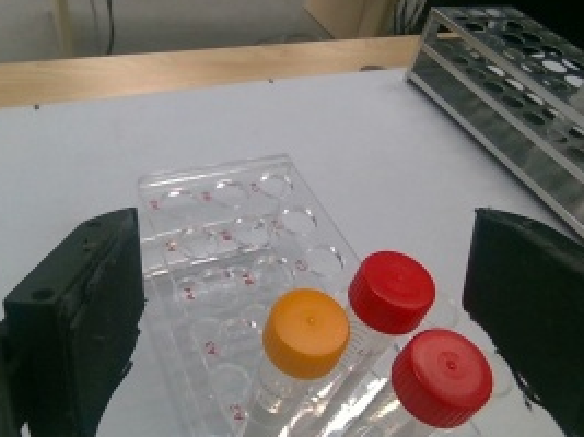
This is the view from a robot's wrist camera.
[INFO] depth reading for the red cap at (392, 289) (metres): 0.122
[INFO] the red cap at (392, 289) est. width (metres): 0.020
